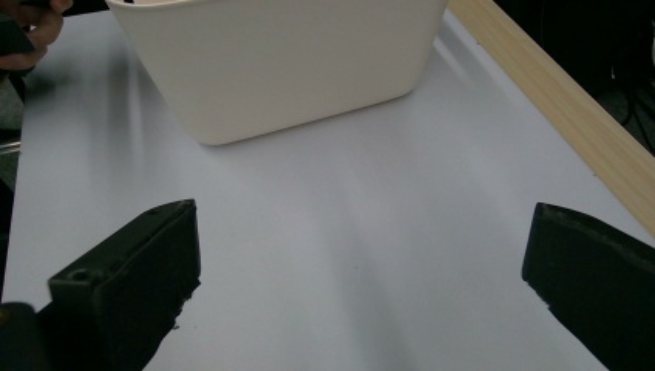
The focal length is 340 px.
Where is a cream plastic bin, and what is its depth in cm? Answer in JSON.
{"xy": [286, 62], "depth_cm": 25.3}
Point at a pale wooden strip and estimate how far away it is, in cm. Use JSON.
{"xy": [556, 108], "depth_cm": 38.3}
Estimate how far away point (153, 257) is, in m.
0.068
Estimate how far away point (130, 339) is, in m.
0.062
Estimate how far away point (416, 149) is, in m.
0.324
